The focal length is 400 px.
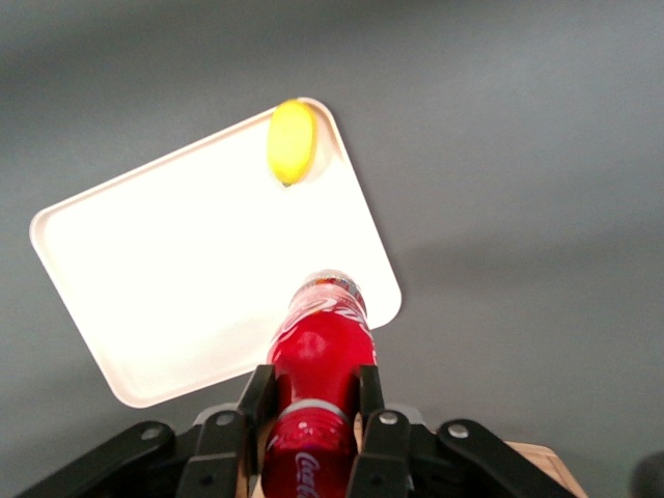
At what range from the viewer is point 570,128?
0.405m

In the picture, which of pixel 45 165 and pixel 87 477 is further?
pixel 45 165

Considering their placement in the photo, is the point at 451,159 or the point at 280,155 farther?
the point at 451,159

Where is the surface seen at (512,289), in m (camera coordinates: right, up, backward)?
(0.193, -0.044, -0.439)

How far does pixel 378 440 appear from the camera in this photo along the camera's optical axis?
0.097 metres

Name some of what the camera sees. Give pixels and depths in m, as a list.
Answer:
- bottle [322,358]: 0.144 m

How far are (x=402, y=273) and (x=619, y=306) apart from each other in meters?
0.244

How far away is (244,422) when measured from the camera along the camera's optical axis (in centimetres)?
11.3

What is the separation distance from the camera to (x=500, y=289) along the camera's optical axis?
1.441 ft

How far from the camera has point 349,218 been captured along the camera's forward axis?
0.430m

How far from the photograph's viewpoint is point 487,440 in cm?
9.6

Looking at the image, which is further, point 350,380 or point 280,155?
point 280,155

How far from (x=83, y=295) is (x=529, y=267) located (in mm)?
506

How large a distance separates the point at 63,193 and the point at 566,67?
549 millimetres

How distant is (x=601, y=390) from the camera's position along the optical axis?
0.457 m

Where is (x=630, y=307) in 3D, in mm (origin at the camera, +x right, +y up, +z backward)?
(325, -64, -438)

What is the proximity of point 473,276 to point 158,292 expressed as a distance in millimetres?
355

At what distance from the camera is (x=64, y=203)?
0.441 meters
